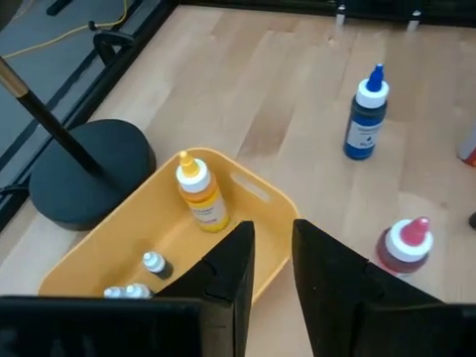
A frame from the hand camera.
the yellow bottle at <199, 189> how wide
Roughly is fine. about 3 centimetres
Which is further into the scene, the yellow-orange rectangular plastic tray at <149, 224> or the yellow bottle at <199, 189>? the yellow-orange rectangular plastic tray
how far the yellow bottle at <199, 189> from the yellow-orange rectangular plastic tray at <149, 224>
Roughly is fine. about 8 centimetres
